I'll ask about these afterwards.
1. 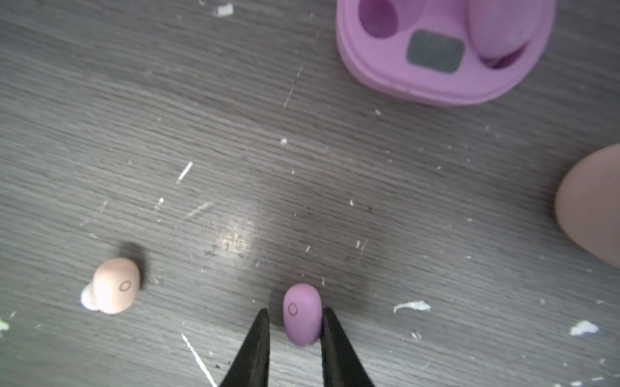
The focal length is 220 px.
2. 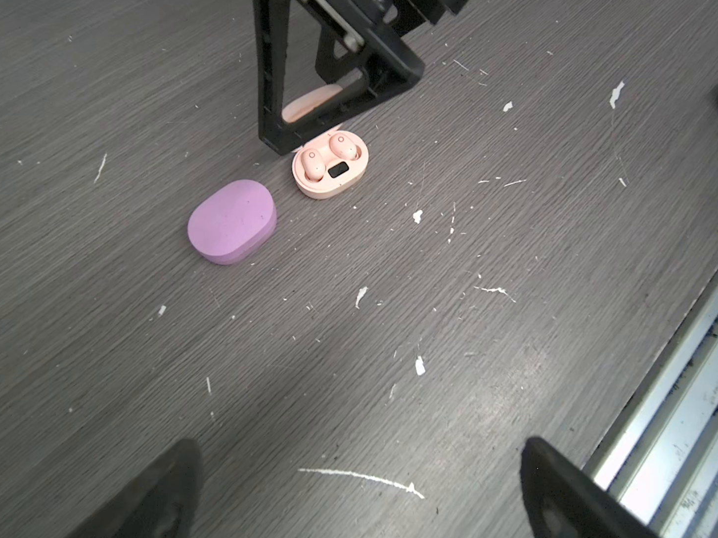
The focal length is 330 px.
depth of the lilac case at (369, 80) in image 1 around 6.7 cm
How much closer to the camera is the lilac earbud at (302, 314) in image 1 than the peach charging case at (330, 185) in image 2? 15.5 cm
